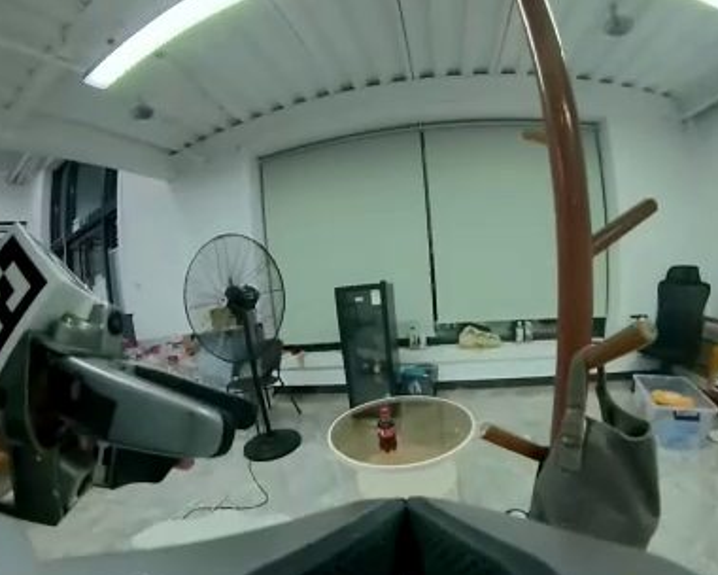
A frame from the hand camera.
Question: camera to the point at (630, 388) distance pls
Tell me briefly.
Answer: The z-distance from the camera to the point at (630, 388) is 1751 mm.

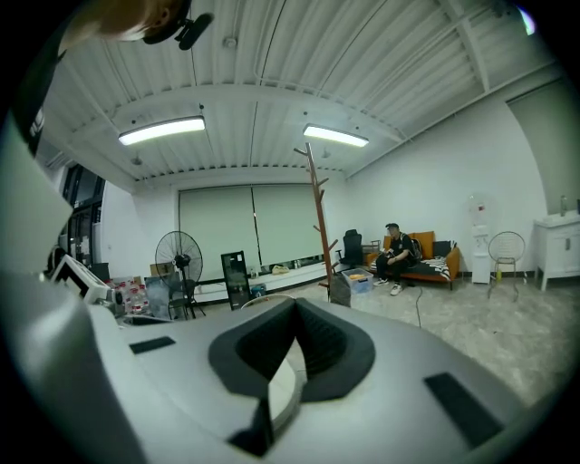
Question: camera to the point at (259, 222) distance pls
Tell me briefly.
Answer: The z-distance from the camera to the point at (259, 222) is 3141 mm.

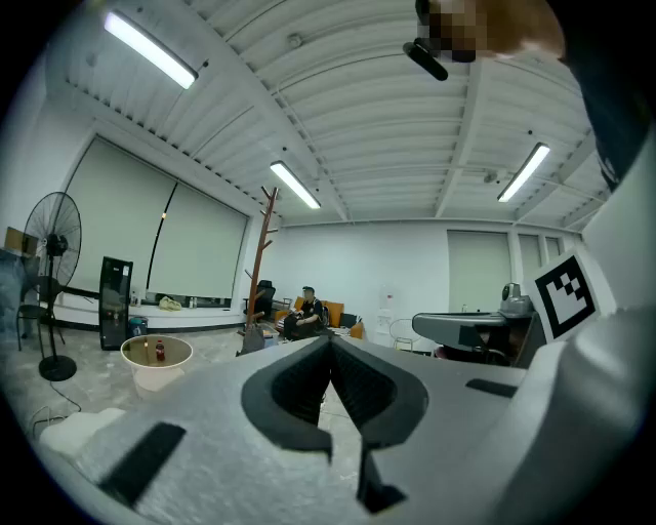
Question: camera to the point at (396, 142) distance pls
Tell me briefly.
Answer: The z-distance from the camera to the point at (396, 142) is 1548 mm.

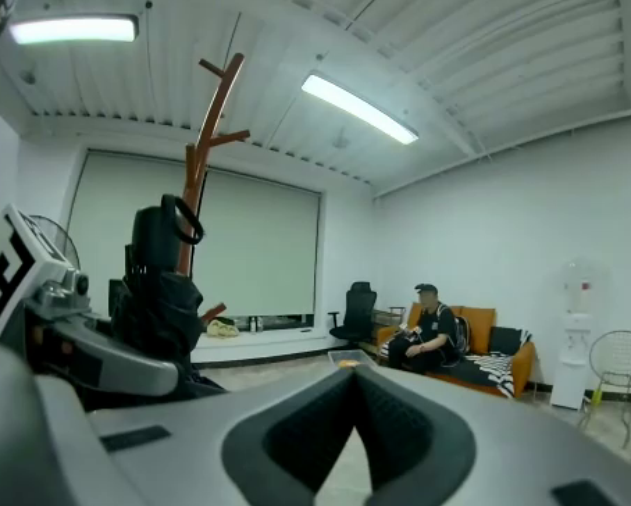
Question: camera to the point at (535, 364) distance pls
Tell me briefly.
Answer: The z-distance from the camera to the point at (535, 364) is 1227 mm.

